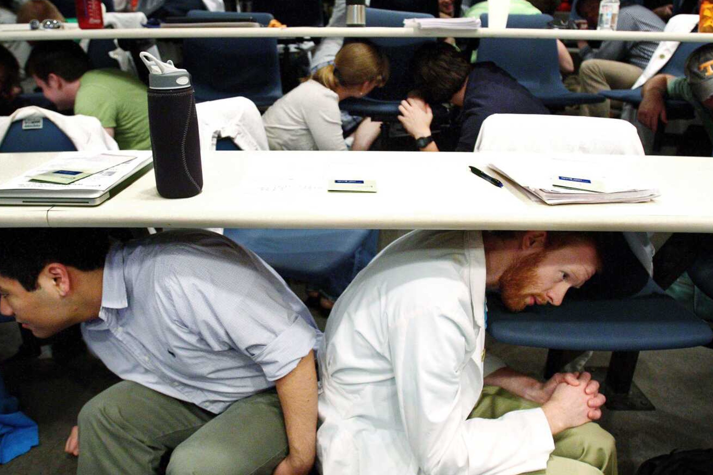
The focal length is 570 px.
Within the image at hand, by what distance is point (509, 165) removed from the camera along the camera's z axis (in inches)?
49.2

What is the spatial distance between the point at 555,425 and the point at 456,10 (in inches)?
128

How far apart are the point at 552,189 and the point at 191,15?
238 centimetres

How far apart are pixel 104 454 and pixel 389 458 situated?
591 mm

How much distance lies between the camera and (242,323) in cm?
108

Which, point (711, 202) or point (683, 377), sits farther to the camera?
point (683, 377)

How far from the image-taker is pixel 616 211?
3.30 feet

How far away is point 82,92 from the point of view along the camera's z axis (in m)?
2.24

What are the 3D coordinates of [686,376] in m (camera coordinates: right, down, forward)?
(1.08, 0.46, 1.93)

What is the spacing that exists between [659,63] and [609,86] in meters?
0.35

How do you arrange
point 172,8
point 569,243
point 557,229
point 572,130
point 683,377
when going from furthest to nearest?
point 172,8 > point 683,377 > point 572,130 > point 569,243 > point 557,229

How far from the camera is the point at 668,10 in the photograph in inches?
153

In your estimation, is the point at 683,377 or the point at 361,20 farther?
the point at 361,20

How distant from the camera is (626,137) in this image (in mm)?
1548

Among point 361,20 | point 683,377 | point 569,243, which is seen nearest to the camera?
point 569,243

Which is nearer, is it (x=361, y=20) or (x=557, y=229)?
(x=557, y=229)

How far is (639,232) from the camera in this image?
1369 millimetres

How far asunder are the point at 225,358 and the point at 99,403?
29cm

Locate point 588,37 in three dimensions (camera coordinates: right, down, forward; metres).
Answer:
(0.99, -0.86, 2.45)

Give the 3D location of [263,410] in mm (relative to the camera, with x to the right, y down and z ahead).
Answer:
(-197, 367, 1213)

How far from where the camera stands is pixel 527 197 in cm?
108

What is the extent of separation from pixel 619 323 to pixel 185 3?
349 cm

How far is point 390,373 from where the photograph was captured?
1.11 m
